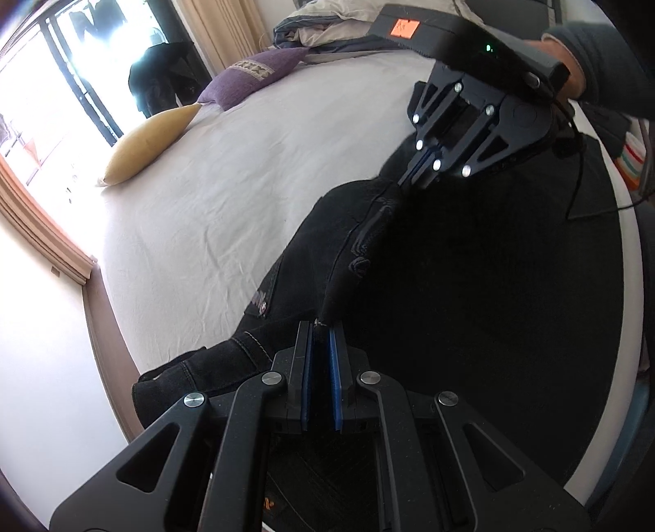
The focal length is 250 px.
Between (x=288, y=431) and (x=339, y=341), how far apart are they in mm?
45

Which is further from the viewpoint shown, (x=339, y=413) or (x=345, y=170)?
(x=345, y=170)

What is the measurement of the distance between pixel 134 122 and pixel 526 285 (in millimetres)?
3081

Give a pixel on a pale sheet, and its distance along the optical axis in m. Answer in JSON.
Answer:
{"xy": [229, 196], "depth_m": 0.374}

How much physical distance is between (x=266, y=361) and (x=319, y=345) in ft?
0.099

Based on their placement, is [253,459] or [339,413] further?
[339,413]

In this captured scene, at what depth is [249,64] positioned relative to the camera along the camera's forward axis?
74.5 centimetres

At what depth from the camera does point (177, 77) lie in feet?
4.744

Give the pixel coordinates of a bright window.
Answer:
(44, 82)

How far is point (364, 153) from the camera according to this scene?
1.210ft

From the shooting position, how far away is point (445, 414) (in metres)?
0.057

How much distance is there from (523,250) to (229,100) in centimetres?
98.4

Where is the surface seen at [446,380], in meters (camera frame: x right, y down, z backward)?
(0.081, 0.075, -0.133)

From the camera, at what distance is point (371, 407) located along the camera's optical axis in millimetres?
67

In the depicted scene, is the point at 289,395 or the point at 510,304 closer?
the point at 289,395

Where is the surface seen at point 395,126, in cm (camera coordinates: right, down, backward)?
(14.1, -25.1, -40.3)

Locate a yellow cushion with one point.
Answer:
(147, 147)

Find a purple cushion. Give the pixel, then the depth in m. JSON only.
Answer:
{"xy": [249, 77], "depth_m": 0.750}

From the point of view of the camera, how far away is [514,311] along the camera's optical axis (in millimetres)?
145

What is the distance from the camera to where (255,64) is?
2.457 ft

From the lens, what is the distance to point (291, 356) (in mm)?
92
